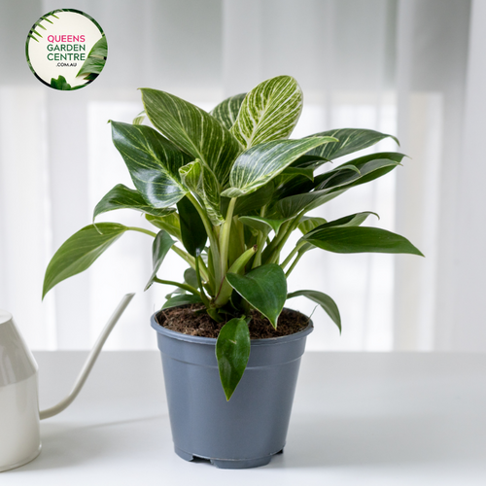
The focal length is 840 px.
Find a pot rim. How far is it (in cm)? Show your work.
Pixel: (213, 340)
Endpoints: (151, 325), (310, 332)
Apparent size = √((310 - 151)² + (332 - 325)²) = 159 px
True size ≈ 14.0 cm
Depth = focal length × true size / apparent size = 840 × 14.0 / 159 = 74.0 cm
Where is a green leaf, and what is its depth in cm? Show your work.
Pixel: (338, 182)
Endpoints: (277, 211), (401, 154)
Apparent size = √((401 - 277)² + (211 - 154)²) = 136 px
True size ≈ 11.5 cm
Depth = focal length × true size / apparent size = 840 × 11.5 / 136 = 71.0 cm
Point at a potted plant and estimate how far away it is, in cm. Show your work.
Pixel: (233, 254)
Endpoints: (222, 467), (242, 96)
Apparent size = √((242 - 222)² + (467 - 96)²) = 372 px
True size ≈ 31.9 cm
Depth = focal length × true size / apparent size = 840 × 31.9 / 372 = 72.0 cm
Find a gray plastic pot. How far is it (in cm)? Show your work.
Pixel: (246, 406)
Endpoints: (166, 389), (291, 408)
Apparent size = √((291 - 166)² + (408 - 389)²) = 126 px
True size ≈ 11.0 cm
Depth = focal length × true size / apparent size = 840 × 11.0 / 126 = 73.3 cm
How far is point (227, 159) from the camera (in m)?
0.698
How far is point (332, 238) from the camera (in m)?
0.722
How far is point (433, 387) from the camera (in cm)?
96.4
